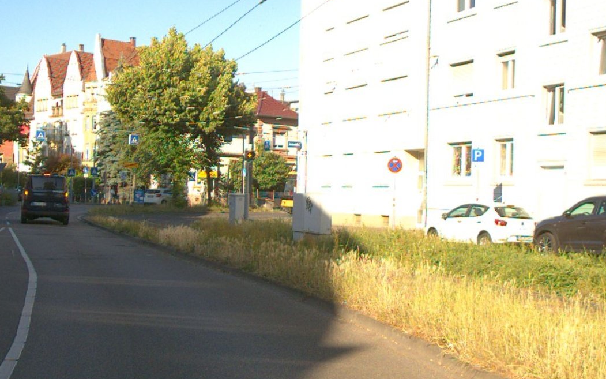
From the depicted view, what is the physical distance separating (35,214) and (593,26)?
72.3 feet

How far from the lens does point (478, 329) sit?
8.44 meters

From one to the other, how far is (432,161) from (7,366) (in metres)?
30.8

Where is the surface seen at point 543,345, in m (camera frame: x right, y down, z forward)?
(1.95, 1.22, 7.79)

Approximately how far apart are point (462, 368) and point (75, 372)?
3276mm

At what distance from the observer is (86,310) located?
11727mm

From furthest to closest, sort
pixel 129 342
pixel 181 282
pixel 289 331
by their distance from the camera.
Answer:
1. pixel 181 282
2. pixel 289 331
3. pixel 129 342

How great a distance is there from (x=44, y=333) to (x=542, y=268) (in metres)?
9.47

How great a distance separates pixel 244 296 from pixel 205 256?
6.68 metres

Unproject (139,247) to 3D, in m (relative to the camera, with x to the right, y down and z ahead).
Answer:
(-4.46, 1.51, 25.15)

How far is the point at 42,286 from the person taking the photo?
14483 millimetres

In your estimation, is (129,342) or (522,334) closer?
(522,334)

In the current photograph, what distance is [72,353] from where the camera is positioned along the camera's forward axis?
8.68 m

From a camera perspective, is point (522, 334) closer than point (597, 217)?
Yes

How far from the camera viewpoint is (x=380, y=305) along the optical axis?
1069cm

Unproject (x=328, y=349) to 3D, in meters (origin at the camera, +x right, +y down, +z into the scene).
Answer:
(0.24, 1.47, 9.09)

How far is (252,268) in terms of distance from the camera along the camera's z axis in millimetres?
16313

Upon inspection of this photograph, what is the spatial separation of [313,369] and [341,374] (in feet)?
0.93

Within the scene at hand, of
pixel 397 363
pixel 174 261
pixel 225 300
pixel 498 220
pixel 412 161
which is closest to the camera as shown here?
pixel 397 363

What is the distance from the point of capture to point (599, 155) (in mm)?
29488

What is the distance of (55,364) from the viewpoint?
8.07 m

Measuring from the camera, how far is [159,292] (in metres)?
13.8
